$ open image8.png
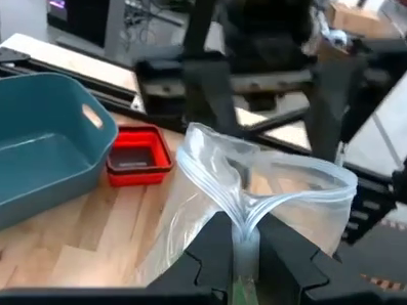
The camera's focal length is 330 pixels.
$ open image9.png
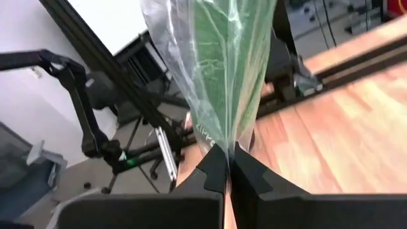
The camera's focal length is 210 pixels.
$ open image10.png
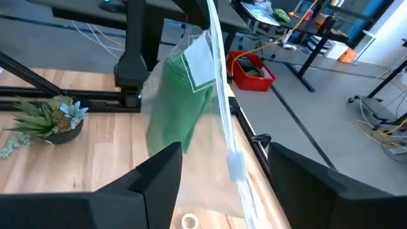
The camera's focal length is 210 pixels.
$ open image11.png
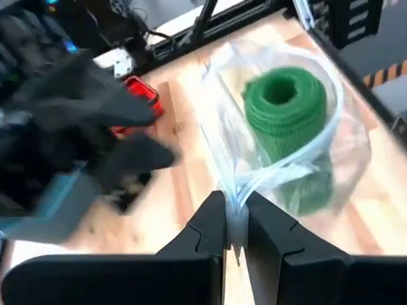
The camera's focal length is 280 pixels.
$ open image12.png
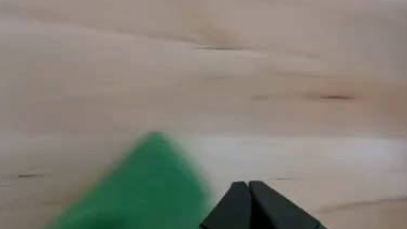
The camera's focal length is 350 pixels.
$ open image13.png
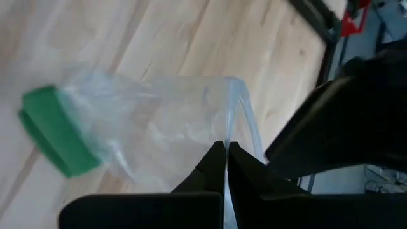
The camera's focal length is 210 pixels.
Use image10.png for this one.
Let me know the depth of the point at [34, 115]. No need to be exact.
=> 41 cm
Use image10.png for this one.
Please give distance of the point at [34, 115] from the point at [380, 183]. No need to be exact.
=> 272 cm
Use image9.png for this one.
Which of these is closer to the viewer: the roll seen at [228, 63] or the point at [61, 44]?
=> The roll seen at [228, 63]
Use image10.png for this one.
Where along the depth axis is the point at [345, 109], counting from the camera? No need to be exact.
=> 300 cm
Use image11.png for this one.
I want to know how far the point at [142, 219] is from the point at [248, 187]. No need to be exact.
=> 41 cm
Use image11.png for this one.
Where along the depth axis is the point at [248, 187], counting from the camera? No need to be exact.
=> 10 cm
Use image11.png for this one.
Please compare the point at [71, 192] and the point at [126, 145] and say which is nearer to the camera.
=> The point at [126, 145]
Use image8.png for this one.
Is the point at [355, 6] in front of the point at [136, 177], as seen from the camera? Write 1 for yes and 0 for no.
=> 0
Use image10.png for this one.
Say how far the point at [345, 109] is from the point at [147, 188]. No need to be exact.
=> 359 cm
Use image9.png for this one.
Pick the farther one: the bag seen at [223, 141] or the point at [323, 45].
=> The point at [323, 45]
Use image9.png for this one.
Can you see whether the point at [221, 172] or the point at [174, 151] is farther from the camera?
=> The point at [174, 151]
